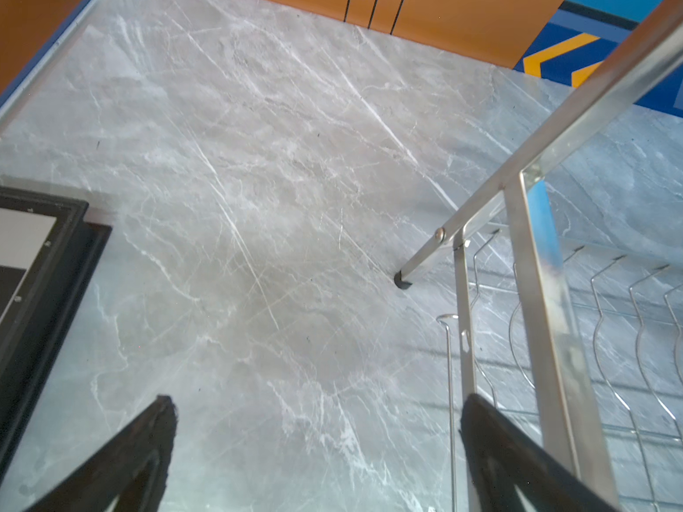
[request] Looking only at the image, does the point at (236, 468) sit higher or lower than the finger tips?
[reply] lower
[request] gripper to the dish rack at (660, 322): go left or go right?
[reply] right
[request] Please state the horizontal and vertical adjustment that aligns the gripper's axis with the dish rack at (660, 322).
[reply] right: 0.342 metres, down: 0.113 metres
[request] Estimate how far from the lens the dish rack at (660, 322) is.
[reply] 0.298 metres
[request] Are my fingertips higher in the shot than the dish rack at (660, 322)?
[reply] no
